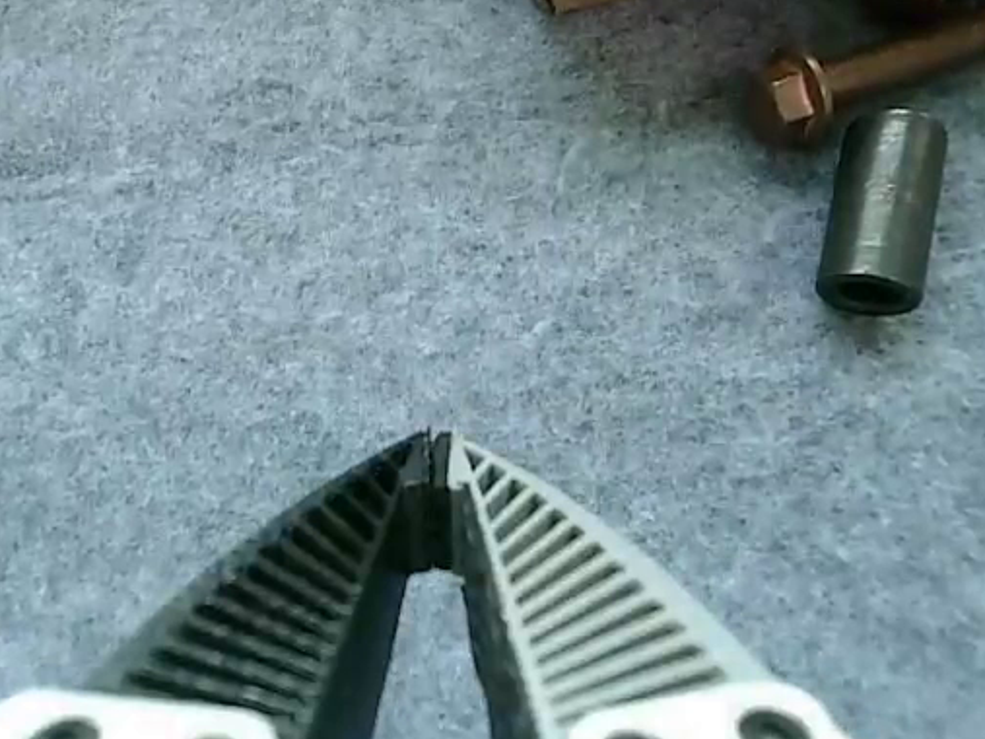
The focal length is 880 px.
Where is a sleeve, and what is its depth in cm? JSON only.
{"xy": [879, 211], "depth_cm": 14.8}
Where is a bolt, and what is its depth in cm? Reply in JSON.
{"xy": [943, 43], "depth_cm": 16.2}
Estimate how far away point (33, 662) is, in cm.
15.5
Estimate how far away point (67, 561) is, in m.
0.160
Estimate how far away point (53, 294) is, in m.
0.180
